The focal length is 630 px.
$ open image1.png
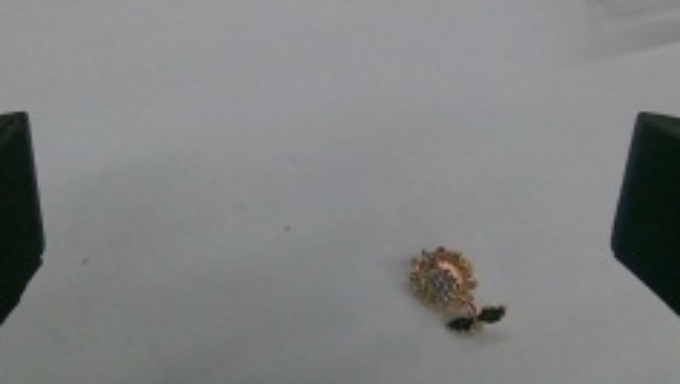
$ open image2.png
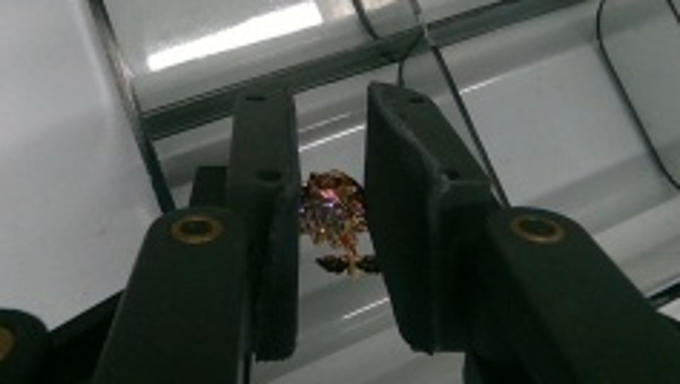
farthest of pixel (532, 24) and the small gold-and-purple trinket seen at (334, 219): Pixel (532, 24)
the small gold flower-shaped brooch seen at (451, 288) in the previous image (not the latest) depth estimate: 14.5 cm
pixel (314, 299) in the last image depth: 13.6 cm
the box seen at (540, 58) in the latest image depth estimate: 15.9 cm
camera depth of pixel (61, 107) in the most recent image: 12.9 cm
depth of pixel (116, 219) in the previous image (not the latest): 14.3 cm
